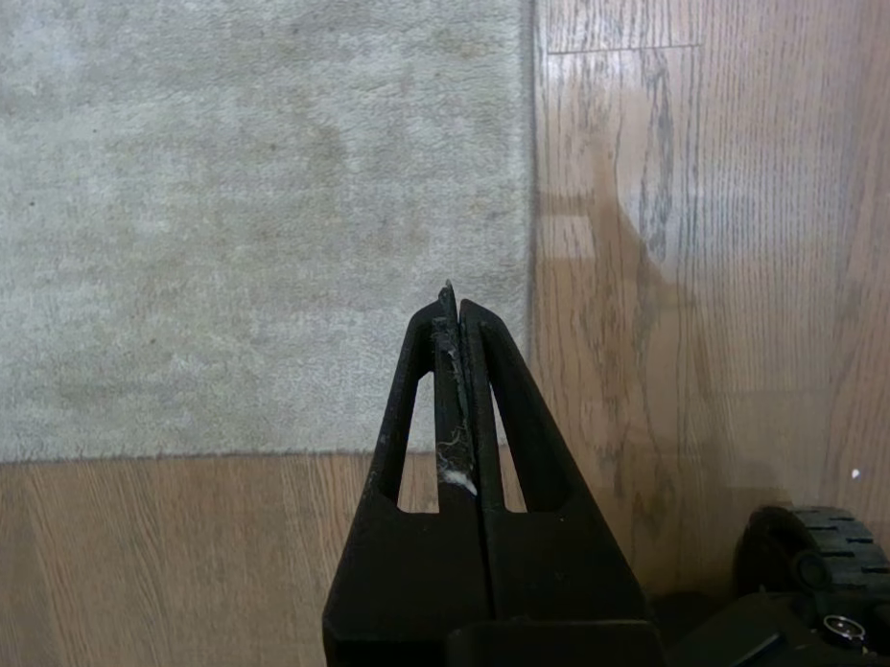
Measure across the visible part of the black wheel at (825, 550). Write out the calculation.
Real size: about 12.8 cm
Edge pixels: (736, 551), (881, 550)
Size in the image = sqrt((881 - 736)^2 + (551 - 550)^2) = 145 px
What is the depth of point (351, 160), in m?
0.525
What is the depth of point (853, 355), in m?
0.550
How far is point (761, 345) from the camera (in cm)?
55.2
